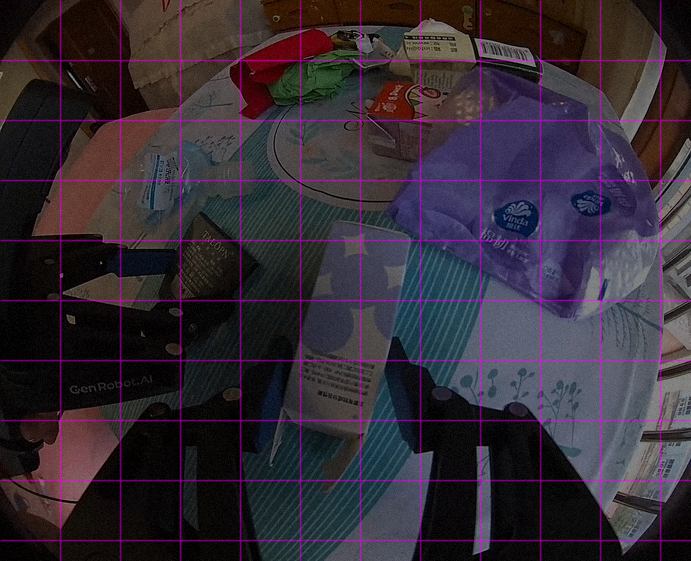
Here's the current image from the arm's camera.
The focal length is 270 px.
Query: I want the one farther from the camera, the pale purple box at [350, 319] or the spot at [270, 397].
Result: Of the pair the pale purple box at [350, 319] and the spot at [270, 397], the one farther out is the pale purple box at [350, 319].
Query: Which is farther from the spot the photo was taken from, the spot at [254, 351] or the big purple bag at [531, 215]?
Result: From the camera's viewpoint, the farther of the spot at [254, 351] and the big purple bag at [531, 215] is the spot at [254, 351].
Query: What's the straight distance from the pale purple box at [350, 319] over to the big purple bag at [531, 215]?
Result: In the real scene, the pale purple box at [350, 319] and the big purple bag at [531, 215] are separated by 10.1 centimetres, point to point.
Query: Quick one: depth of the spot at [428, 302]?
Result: The depth at the spot at [428, 302] is 13.2 centimetres.
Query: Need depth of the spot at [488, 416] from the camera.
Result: The range from the camera to the spot at [488, 416] is 6.6 centimetres.
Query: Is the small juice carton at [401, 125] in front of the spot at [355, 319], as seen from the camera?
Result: no
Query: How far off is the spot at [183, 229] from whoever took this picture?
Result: The distance from the camera to the spot at [183, 229] is 19.2 centimetres.
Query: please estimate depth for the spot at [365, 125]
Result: The camera is separated from the spot at [365, 125] by 19.4 centimetres.
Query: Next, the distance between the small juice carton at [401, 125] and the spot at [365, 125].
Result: The small juice carton at [401, 125] and the spot at [365, 125] sit about 6.2 centimetres from each other.
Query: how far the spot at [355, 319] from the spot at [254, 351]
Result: Taking depth into account, the spot at [355, 319] and the spot at [254, 351] are 7.2 centimetres apart.
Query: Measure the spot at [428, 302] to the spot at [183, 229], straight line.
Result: The real-world distance between the spot at [428, 302] and the spot at [183, 229] is approximately 19.2 centimetres.
